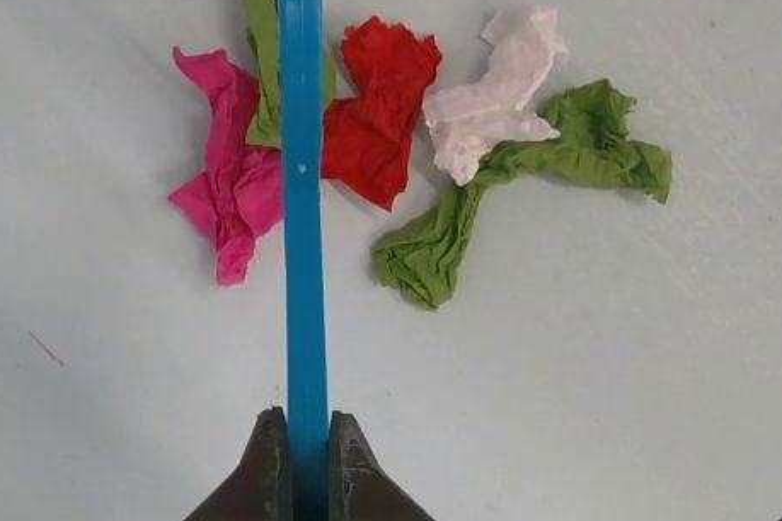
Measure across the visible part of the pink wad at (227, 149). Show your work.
Physical size ≈ 10.0 cm
Endpoints: (223, 285), (230, 64)
Size in the image = √((230 − 223)² + (285 − 64)²) = 221 px
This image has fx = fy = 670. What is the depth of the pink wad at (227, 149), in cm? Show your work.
Depth = focal length × physical size / size in the image = 670 × 10.0 / 221 = 30.3 cm
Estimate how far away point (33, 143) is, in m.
0.334
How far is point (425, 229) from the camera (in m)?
0.311
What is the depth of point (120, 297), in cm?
34.1
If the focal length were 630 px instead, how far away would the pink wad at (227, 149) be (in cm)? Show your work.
Depth = focal length × physical size / size in the image = 630 × 10.0 / 221 = 28.5 cm
